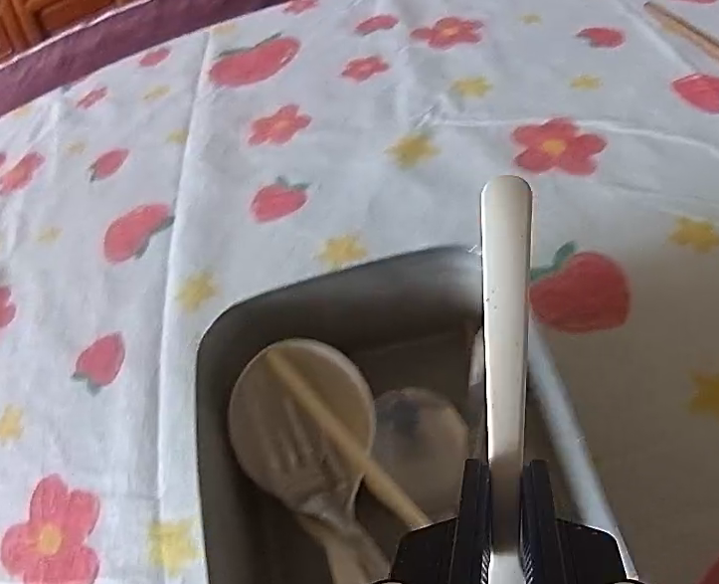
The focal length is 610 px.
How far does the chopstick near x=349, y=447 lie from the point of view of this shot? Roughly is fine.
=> About 210mm
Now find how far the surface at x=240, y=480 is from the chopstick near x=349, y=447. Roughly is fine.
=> About 48mm
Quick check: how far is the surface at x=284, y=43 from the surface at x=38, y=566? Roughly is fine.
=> About 428mm
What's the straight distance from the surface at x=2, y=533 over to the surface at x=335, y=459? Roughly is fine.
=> About 196mm
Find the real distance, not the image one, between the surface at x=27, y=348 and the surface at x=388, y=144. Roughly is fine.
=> About 254mm
